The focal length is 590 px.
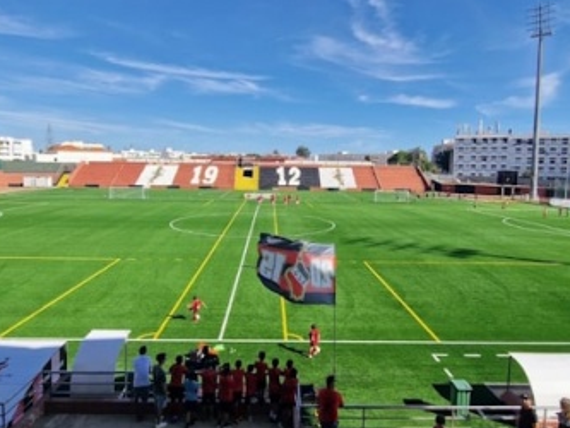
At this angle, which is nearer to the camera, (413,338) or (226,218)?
(413,338)

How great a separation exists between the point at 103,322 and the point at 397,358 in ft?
34.6

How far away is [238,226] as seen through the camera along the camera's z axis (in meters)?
48.0

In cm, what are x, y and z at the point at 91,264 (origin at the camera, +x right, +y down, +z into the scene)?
(-1025, 269, 3117)

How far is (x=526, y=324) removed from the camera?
2172 centimetres

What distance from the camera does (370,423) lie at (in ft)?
43.9

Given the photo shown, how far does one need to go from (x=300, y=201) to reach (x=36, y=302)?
5523 centimetres

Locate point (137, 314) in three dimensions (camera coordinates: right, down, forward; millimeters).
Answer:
(-5590, 3813, 22281)

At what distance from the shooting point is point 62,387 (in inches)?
548

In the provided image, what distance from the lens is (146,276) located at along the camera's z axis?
28.6 meters

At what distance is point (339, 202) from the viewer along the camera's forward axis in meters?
75.8

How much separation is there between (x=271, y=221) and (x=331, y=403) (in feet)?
134

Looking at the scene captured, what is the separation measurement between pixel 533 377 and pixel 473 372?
464 centimetres

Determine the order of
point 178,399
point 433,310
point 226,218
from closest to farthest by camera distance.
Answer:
point 178,399 → point 433,310 → point 226,218

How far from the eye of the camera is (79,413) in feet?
43.0

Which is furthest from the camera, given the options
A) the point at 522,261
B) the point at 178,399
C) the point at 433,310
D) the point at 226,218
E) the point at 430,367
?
the point at 226,218

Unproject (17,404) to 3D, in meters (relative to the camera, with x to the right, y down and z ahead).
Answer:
(-5.36, 3.84, 11.70)

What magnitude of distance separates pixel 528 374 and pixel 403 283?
15.6 metres

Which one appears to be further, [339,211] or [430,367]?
[339,211]

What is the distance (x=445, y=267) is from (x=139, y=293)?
638 inches

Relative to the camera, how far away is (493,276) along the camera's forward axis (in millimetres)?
29706

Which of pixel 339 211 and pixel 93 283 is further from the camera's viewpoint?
pixel 339 211

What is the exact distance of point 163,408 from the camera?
1292cm
